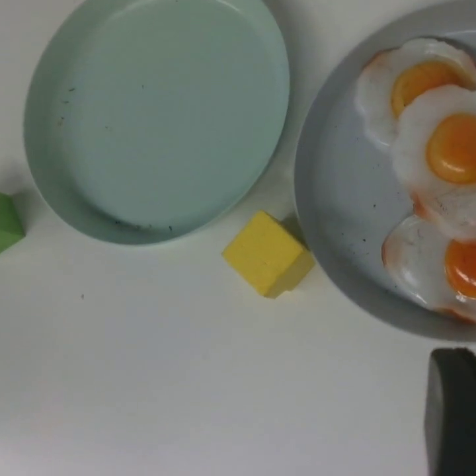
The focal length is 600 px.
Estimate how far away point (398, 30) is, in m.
0.34
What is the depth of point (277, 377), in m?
0.35
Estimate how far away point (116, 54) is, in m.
0.41
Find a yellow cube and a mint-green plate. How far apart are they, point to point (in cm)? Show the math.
Yellow cube: at (270, 258), depth ≈ 32.5 cm
Mint-green plate: at (155, 111), depth ≈ 39.8 cm
Offset in the image plane ≈ 12.4 cm
Depth offset = 39.8 − 32.5 = 7.3 cm
Straight-line distance = √(offset in the image plane² + depth offset²) = √(12.4² + 7.3²) = 14.4 cm
